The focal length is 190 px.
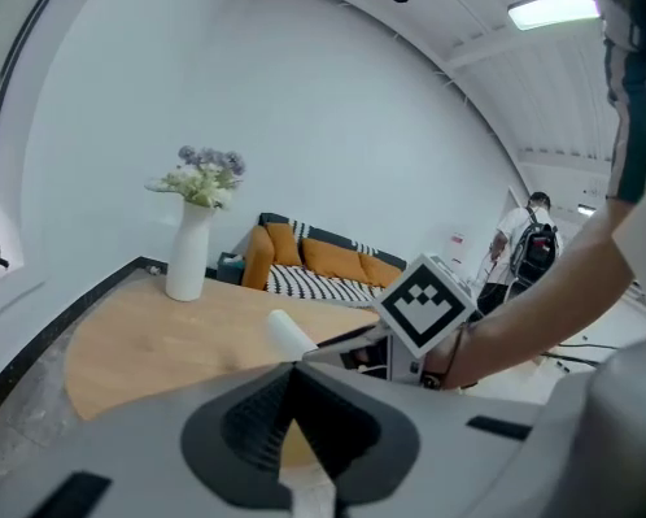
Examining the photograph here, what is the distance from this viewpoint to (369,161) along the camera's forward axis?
1602 millimetres

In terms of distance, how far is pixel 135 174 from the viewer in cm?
90.3

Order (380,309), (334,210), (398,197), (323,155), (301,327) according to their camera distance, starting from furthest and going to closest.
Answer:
(398,197) > (334,210) > (323,155) > (301,327) > (380,309)

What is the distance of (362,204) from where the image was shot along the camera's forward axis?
1696mm

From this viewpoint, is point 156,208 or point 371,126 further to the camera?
point 371,126

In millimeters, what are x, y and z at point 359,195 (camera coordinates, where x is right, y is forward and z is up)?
(322, 1663, 544)

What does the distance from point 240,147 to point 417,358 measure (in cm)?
152.0

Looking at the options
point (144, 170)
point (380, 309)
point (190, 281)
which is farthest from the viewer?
point (144, 170)

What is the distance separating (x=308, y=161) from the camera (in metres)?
1.42

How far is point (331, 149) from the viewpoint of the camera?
1460 mm

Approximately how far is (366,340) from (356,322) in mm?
504

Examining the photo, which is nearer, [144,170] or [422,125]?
[144,170]

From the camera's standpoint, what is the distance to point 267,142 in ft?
4.17

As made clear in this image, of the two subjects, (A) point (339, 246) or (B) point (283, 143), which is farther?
(A) point (339, 246)

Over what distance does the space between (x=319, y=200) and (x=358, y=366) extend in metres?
1.48

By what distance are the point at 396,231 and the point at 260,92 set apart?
1.65 metres

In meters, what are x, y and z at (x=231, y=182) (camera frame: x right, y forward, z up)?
(-0.213, 0.421, 0.188)

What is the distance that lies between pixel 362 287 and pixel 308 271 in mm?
411

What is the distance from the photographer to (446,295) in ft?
0.50

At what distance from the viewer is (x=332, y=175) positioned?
152.9cm

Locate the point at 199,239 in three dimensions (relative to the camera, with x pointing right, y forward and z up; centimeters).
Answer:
(-27.4, 38.2, 4.7)

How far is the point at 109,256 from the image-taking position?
0.72 m

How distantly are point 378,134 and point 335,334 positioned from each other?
1699 mm
